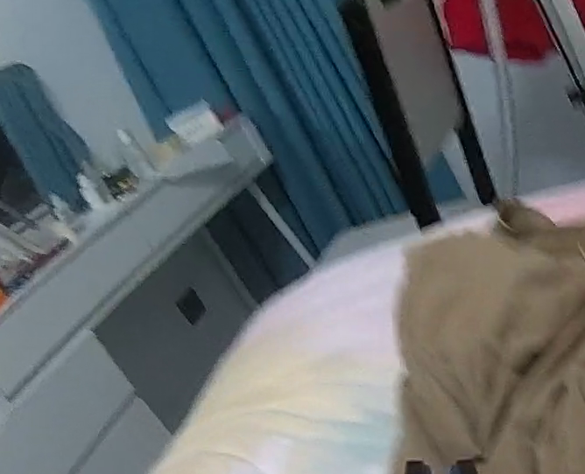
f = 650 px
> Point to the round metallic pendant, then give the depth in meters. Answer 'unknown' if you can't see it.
unknown
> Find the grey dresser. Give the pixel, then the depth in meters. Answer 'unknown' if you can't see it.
x=71, y=349, 1.234 m
